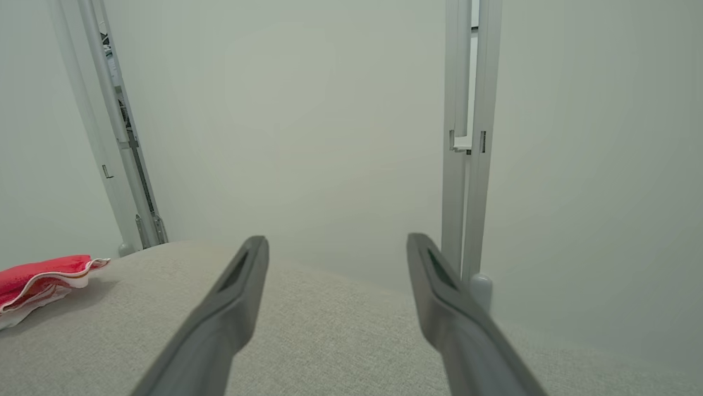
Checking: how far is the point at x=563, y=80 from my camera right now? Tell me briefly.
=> The point at x=563, y=80 sits 51.2 cm from the camera.
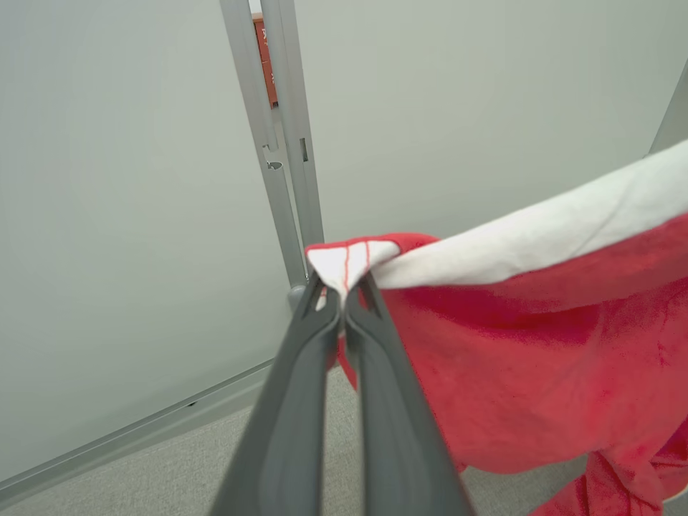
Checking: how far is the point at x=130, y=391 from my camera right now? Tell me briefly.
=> The point at x=130, y=391 sits 58.8 cm from the camera.
